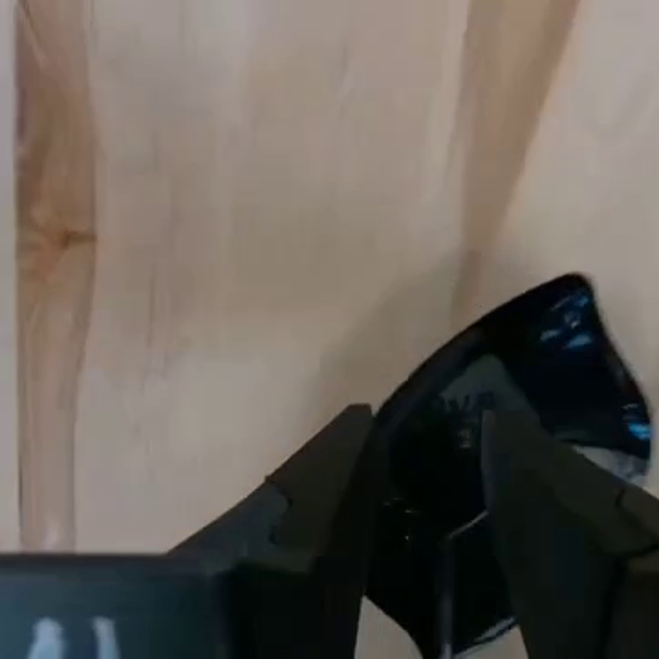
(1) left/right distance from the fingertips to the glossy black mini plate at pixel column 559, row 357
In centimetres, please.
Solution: The left-right offset of the glossy black mini plate at pixel column 559, row 357 with respect to the end effector is 3.6 cm to the right.
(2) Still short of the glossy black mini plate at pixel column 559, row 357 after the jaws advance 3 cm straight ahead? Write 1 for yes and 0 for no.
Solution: 1
